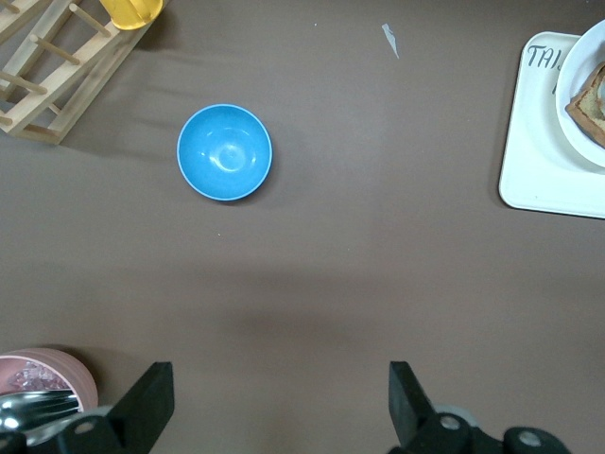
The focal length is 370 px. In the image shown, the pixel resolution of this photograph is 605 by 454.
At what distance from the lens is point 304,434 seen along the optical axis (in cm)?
61.9

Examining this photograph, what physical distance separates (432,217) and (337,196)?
155 mm

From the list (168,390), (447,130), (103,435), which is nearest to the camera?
(103,435)

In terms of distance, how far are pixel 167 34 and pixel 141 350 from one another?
502 millimetres

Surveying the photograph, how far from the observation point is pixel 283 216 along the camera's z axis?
0.581m

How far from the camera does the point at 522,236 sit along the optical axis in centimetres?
58.7

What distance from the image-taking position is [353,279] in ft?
1.942

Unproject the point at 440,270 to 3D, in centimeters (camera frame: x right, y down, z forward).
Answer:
(21.9, 6.4, 59.2)

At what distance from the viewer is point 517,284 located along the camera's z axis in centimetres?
59.4

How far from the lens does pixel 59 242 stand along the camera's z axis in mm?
583

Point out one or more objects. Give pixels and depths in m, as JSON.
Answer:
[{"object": "tray", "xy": [534, 161], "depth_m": 0.573}]

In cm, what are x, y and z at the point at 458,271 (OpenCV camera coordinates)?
(24.7, 6.6, 59.2)

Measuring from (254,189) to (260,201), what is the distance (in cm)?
5.0

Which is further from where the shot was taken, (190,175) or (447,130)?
(447,130)

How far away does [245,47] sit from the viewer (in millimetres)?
554

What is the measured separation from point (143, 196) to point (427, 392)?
56.6 cm

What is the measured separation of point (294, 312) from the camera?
1.958 feet

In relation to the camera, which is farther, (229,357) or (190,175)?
(229,357)
